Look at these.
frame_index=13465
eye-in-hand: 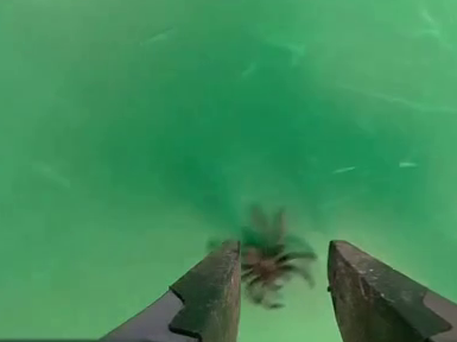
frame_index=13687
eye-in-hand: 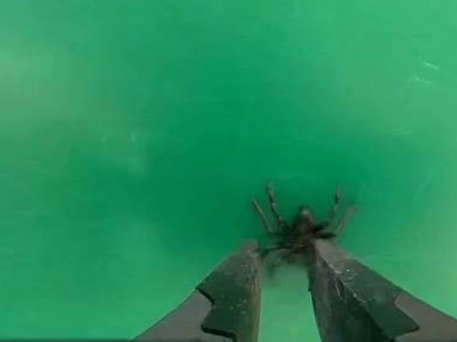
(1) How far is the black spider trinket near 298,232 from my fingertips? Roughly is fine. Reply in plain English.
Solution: About 9 mm.
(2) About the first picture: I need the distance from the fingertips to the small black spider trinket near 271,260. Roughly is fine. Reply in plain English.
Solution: About 18 mm from the small black spider trinket near 271,260.
